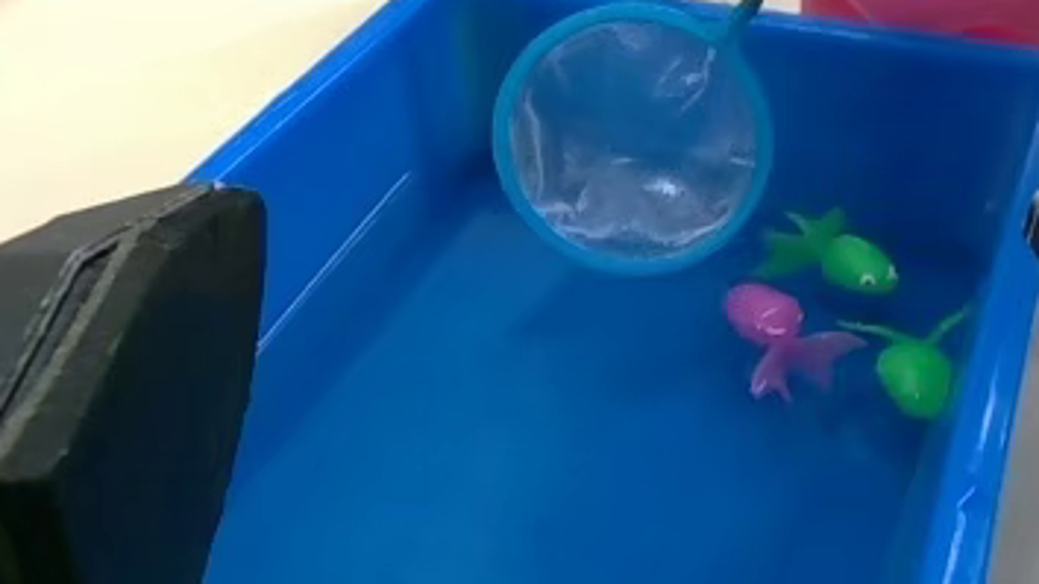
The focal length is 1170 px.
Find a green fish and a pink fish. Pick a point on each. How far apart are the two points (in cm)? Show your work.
Green fish: at (852, 262), depth ~ 30.2 cm
Pink fish: at (758, 312), depth ~ 29.9 cm
Gap across the image ~ 2.8 cm
Depth gap = 30.2 - 29.9 = 0.3 cm
Straight-line distance = sqrt(gap across the image**2 + depth gap**2) = sqrt(2.8**2 + 0.3**2) = 2.8 cm
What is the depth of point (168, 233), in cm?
7.5
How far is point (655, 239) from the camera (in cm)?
30.4
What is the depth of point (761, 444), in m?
0.274
